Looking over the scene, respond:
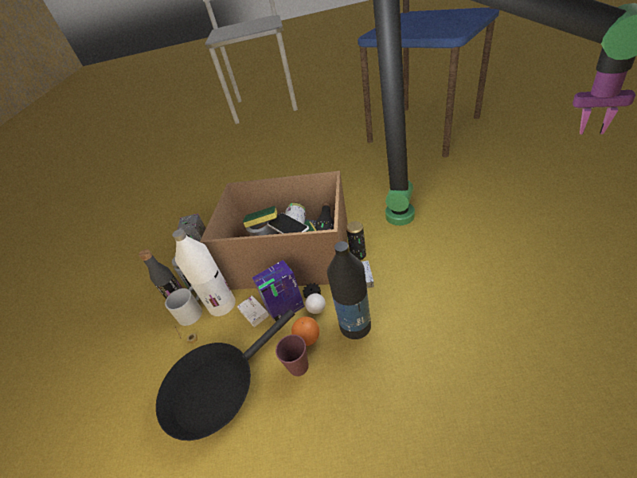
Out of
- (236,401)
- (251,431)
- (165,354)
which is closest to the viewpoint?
(251,431)

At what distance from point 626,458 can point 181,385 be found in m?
0.98

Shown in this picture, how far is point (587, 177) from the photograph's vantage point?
1215 millimetres

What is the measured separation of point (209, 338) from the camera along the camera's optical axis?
0.99 metres

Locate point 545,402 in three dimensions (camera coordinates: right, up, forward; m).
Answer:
(0.487, -0.350, 0.722)

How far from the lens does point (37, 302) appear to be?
123.6 centimetres

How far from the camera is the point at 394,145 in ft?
3.32

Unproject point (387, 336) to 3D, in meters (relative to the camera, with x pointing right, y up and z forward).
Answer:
(0.183, -0.260, 0.897)

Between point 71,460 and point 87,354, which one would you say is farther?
point 87,354

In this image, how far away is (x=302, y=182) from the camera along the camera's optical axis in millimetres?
1153

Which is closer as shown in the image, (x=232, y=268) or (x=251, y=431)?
(x=251, y=431)

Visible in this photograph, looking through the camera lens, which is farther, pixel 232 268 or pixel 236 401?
pixel 232 268

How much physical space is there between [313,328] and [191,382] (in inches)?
13.96

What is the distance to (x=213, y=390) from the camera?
866 mm

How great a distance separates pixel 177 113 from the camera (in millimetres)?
2476

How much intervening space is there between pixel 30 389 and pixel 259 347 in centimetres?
69.1

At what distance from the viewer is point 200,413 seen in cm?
83.0

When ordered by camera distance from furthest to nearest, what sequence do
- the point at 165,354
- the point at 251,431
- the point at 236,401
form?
the point at 165,354, the point at 236,401, the point at 251,431

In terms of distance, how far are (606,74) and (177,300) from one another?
1.24 metres

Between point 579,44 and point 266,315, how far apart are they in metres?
2.57

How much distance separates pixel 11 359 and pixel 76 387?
1.019 ft

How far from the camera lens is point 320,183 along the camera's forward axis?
1.15 m

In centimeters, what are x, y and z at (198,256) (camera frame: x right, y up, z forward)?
(-31.8, -4.5, 89.4)
